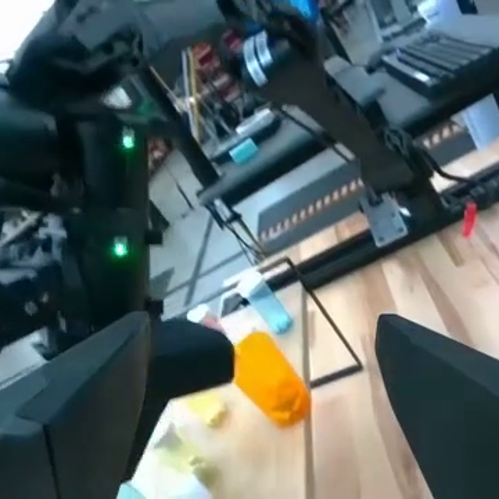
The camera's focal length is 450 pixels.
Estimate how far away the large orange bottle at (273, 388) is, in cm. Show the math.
Actual span ≈ 7.3 cm
Opposite edges: (240, 342), (297, 421)
Span in the image = sqrt((297 - 240)^2 + (421 - 342)^2) = 97 px
Distance from the camera = focal length * actual span / span in the image = 450 * 7.3 / 97 = 33.9 cm
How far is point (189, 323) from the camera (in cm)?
22.9
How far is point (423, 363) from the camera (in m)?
0.084
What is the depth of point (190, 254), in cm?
367.0
